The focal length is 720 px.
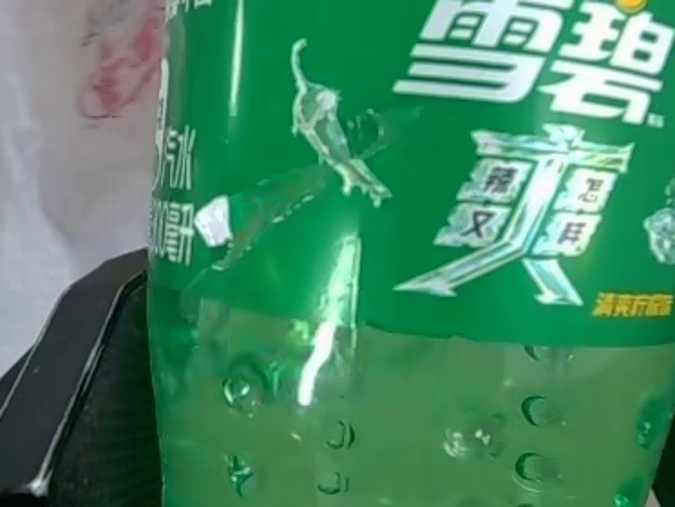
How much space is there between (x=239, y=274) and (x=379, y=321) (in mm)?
14

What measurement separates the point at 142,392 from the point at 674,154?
2.24 inches

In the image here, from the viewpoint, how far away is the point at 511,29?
0.060 metres

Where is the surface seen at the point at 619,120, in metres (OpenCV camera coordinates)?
(0.025, -0.012, 0.062)

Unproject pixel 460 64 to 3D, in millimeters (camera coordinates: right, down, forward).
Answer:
(11, -16, 60)

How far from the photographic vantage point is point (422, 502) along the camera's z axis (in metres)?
0.068

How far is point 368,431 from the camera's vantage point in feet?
0.217

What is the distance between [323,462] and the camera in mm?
67

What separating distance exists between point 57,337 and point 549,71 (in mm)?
53

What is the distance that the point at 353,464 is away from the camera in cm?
6.7

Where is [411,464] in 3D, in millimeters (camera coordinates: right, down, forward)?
(7, 19, 67)

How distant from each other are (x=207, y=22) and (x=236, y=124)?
11 millimetres

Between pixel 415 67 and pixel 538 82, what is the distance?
1.1 cm

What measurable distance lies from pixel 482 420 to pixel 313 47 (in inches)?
1.44

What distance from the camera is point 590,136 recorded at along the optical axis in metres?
0.061

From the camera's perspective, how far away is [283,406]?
0.218 ft

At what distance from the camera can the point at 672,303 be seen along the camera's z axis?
0.067 meters

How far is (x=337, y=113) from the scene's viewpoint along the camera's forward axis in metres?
0.062
